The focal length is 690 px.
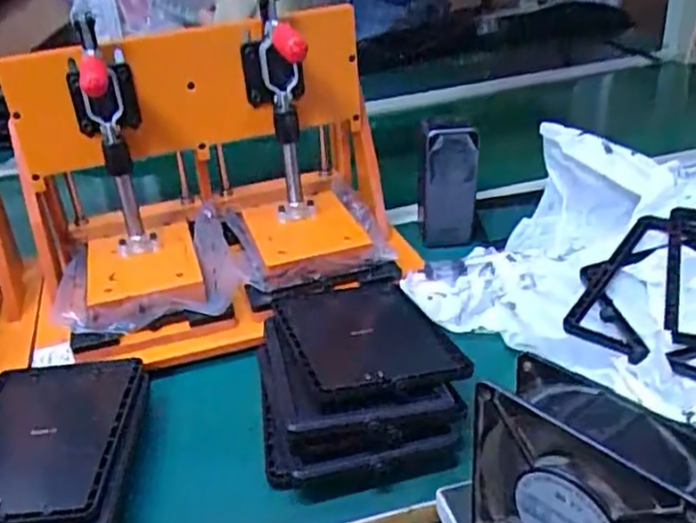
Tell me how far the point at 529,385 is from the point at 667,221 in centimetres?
33.0

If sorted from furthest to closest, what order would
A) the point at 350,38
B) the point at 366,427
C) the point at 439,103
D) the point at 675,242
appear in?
the point at 439,103 > the point at 350,38 > the point at 675,242 > the point at 366,427

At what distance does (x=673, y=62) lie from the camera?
1.266 m

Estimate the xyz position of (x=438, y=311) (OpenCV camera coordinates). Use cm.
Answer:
(8.0, 4.5, 61.8)

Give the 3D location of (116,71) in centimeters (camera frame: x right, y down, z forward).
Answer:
(-20.2, -16.5, 59.3)

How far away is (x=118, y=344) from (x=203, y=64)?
0.258 m

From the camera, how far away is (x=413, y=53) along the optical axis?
5.087ft

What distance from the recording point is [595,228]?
682 millimetres

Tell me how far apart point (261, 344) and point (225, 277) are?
0.074 metres

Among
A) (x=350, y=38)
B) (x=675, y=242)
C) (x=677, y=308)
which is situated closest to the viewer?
(x=677, y=308)

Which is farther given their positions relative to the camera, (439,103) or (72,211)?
(439,103)

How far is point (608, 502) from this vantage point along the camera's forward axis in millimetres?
322

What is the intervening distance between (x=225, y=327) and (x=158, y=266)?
0.092 meters

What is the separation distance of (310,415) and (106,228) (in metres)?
0.361

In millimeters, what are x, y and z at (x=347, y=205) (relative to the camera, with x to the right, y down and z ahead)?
(-2, -59, 735)

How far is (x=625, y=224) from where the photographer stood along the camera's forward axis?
652mm

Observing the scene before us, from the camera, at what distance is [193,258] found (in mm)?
631

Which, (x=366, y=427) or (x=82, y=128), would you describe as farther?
(x=82, y=128)

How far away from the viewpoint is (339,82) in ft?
2.478

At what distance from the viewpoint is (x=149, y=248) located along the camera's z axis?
25.79 inches

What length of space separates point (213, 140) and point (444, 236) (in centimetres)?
27.4

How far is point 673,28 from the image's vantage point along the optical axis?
1.230 metres

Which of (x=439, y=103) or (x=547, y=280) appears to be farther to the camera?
(x=439, y=103)
